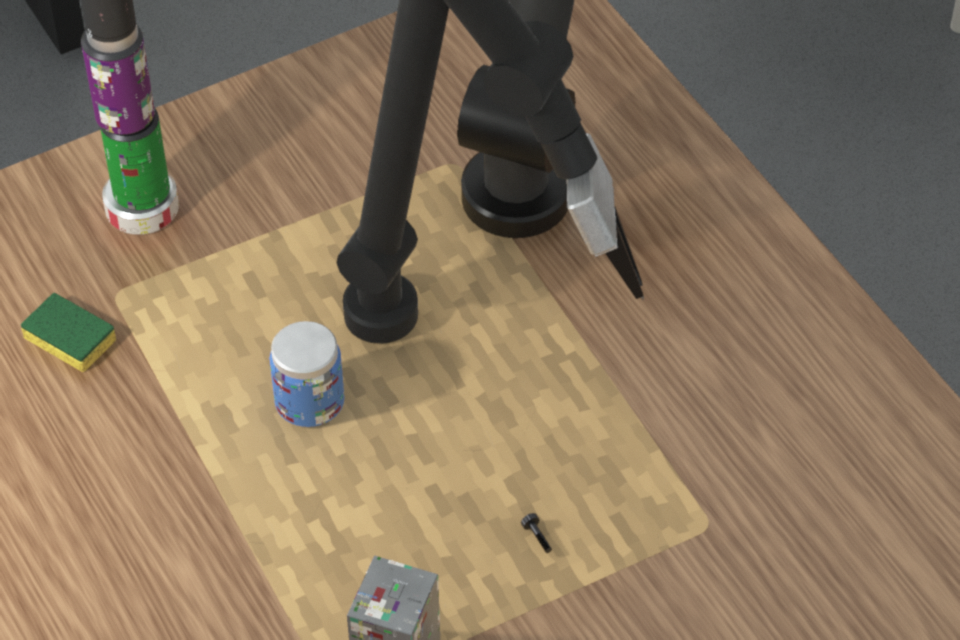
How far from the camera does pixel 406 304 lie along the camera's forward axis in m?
2.619

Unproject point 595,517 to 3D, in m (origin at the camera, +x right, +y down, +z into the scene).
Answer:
(0.121, 0.206, 2.481)

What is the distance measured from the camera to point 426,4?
2.206 metres

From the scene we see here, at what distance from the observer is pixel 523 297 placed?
8.760 ft

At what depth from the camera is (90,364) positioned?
102.71 inches

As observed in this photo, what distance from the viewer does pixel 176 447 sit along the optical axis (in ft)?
8.339

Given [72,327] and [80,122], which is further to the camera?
[80,122]

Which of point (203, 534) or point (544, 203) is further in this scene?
point (544, 203)

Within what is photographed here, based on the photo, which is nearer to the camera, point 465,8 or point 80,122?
point 465,8

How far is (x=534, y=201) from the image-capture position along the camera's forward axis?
2.714 m

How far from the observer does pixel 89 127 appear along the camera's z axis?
372.7cm

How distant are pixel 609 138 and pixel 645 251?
181 mm

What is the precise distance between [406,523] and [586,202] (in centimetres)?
42.5

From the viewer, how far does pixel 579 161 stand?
2.311m

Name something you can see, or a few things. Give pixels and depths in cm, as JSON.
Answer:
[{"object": "jar", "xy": [306, 374], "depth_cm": 248.4}, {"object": "sponge", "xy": [68, 332], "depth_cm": 261.0}]

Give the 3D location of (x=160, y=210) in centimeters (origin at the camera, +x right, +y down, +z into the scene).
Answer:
(-36.5, -12.5, 271.2)

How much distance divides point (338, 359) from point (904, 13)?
5.558 ft

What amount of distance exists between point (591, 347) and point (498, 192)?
8.67 inches
